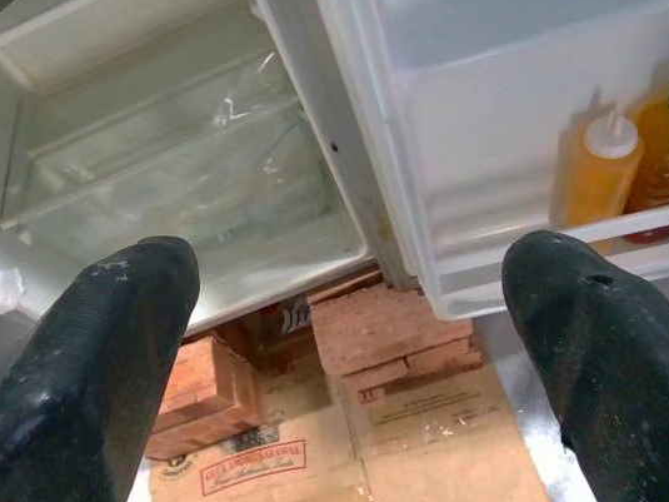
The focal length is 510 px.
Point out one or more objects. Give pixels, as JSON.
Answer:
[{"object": "clear drawer", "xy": [180, 172]}]

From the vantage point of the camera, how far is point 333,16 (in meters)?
0.290

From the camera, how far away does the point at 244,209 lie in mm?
702

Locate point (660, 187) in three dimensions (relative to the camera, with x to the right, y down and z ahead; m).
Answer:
(0.310, -0.061, 0.482)

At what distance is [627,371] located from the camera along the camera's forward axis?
0.066 m

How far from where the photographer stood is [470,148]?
1.566 feet

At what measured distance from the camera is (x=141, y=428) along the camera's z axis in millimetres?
76

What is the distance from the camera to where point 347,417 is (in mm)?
841

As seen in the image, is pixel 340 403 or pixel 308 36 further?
pixel 340 403

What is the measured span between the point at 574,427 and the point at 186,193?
0.619 m

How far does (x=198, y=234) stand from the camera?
718 millimetres

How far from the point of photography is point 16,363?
5.8 centimetres

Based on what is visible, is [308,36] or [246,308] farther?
[246,308]

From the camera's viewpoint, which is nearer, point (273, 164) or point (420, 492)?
point (273, 164)

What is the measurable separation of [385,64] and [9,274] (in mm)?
519

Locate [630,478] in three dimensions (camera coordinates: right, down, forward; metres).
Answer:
(0.038, 0.030, 0.067)

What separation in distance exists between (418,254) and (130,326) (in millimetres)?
424

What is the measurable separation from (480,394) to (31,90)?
83.5 cm
